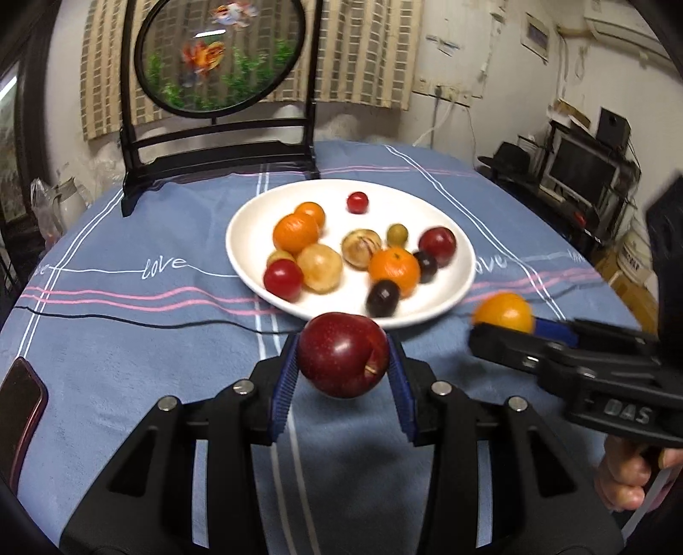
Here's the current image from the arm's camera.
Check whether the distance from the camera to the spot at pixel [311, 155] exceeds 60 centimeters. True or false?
false
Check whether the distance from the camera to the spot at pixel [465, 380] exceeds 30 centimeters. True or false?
false
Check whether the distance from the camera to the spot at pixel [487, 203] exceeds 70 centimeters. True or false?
false
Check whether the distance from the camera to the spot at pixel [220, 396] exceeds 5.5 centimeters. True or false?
true
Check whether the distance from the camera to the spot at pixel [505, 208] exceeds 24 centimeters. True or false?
true
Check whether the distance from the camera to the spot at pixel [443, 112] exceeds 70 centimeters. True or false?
true
